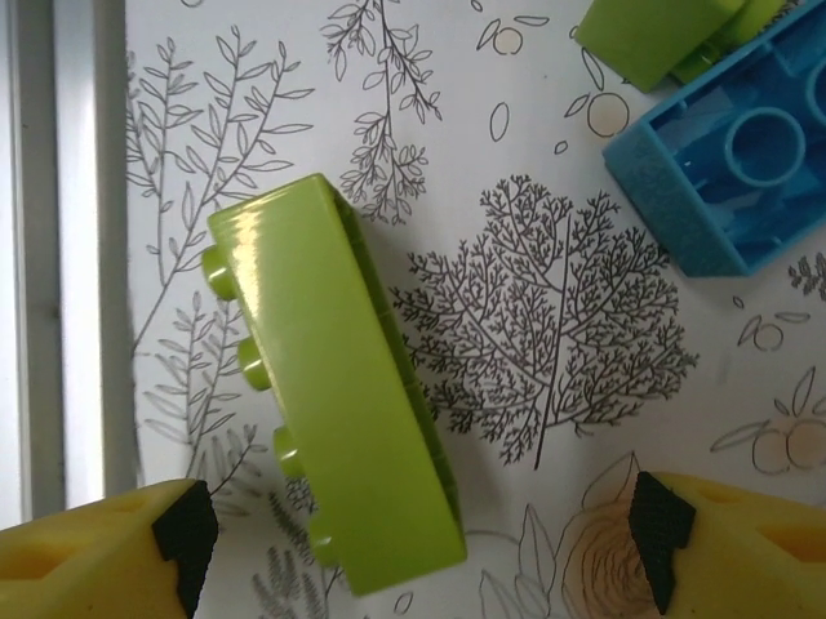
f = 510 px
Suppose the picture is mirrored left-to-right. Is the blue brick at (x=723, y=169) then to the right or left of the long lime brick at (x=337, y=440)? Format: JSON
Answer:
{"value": "left"}
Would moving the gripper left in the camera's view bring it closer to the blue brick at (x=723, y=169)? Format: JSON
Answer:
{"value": "no"}
